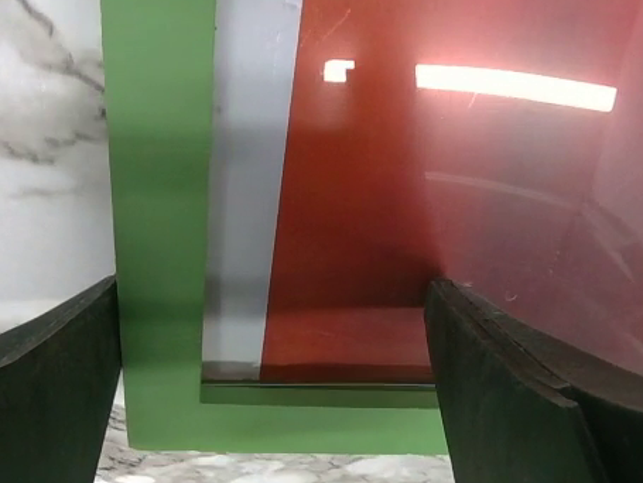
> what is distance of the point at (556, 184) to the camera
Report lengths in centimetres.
It's about 14.0 cm away.
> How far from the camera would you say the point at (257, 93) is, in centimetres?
That's 12.3 cm.
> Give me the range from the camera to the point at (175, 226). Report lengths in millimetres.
It's about 128 mm away.
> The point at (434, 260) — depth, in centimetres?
The depth is 14.8 cm.
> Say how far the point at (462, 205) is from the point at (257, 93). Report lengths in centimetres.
Best guess: 5.8 cm.
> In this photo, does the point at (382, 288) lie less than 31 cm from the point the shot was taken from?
Yep
